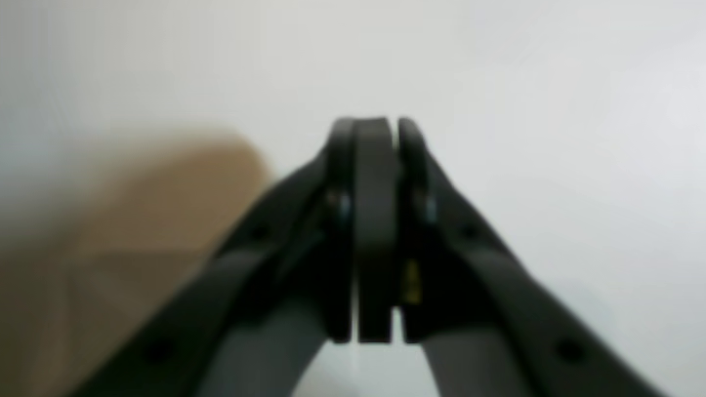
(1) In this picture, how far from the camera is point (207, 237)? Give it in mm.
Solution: about 186 mm
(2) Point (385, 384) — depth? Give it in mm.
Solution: about 184 mm
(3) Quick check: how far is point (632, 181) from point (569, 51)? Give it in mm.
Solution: about 46 mm
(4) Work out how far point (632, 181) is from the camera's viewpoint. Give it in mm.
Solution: about 164 mm
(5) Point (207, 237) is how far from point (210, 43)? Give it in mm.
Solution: about 66 mm
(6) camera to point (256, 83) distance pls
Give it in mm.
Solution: about 178 mm
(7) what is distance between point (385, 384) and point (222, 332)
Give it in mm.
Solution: about 128 mm
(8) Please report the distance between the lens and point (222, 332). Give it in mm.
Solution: about 68 mm
